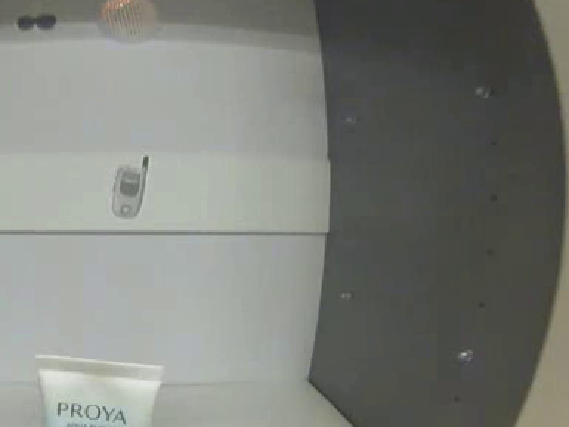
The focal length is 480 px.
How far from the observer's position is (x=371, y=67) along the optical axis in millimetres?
367

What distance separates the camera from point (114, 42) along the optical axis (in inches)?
15.41

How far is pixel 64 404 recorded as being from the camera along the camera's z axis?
158 millimetres

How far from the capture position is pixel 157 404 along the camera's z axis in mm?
365

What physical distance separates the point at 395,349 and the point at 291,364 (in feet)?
0.495

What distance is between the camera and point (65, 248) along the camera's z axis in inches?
14.62

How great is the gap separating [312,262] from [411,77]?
213 millimetres

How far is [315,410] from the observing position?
385mm

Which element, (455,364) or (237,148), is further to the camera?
(237,148)

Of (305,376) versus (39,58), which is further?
(305,376)

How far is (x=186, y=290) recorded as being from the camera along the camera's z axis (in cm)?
40.8

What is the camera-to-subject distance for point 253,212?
1.398ft

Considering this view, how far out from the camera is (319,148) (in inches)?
17.67

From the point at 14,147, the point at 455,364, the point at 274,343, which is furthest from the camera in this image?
the point at 274,343

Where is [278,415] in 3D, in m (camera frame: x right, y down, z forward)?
(0.006, 0.186, 0.368)

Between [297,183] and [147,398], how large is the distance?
0.990ft

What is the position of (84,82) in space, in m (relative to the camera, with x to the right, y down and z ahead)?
(-0.162, -0.135, 0.381)

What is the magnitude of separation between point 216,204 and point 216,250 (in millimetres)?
45

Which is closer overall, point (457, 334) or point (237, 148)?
point (457, 334)

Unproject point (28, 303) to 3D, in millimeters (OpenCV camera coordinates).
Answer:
(-213, 87, 360)

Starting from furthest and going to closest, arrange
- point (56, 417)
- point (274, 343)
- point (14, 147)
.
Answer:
point (274, 343) > point (14, 147) > point (56, 417)

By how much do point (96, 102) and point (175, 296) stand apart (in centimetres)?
20.4

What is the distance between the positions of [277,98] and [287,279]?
187 millimetres
